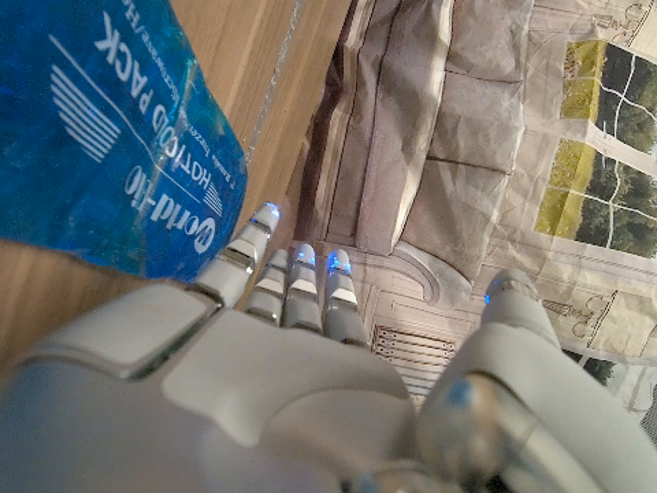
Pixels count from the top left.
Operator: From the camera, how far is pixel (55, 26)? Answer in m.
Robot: 0.094 m
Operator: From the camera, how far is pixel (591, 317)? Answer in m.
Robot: 0.539 m
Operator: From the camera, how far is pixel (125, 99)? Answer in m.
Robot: 0.126 m
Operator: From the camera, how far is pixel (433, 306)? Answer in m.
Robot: 0.577 m
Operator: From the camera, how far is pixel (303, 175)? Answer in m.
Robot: 0.577 m
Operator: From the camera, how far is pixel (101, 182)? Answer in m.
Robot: 0.133 m
